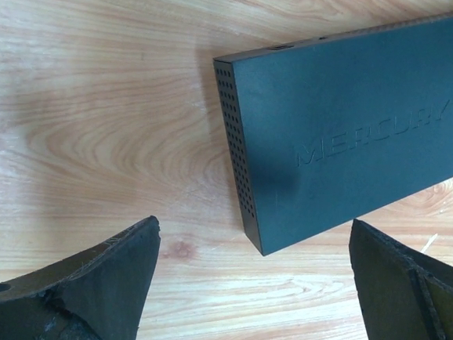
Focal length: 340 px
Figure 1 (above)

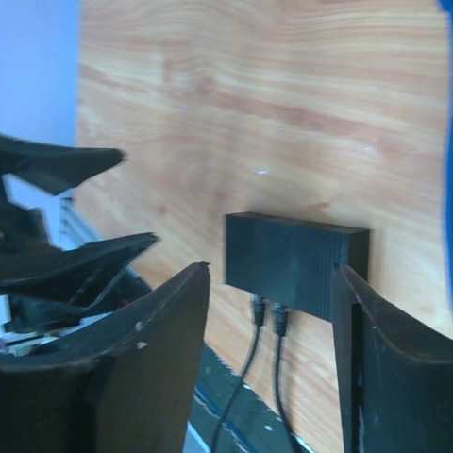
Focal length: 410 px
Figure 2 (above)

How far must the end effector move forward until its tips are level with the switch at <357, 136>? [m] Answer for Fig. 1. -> 0.050m or so.
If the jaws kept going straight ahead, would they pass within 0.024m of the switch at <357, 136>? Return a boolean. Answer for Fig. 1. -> False
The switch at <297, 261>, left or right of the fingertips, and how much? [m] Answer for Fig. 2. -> 0.018m right, approximately.
